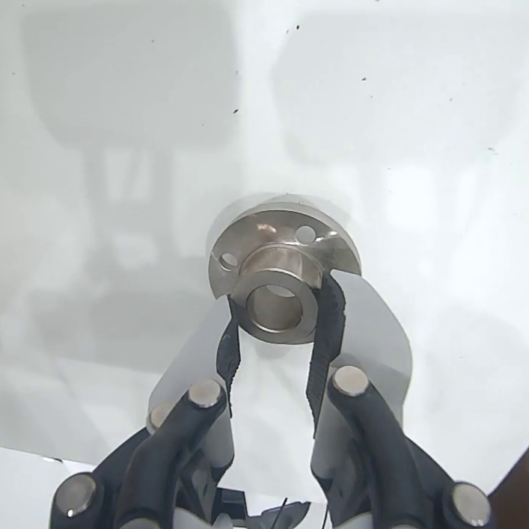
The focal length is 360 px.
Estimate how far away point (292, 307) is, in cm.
12.8
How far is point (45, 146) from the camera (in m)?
0.133
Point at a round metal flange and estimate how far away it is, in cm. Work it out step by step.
Location: (269, 259)
Edge pixels: (226, 228), (315, 293)
Apparent span = sqrt((315 - 226)^2 + (293 - 228)^2) = 110 px
True span: about 3.9 cm
Depth = focal length * true span / apparent span = 360 * 3.9 / 110 = 12.8 cm
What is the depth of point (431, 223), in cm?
12.9
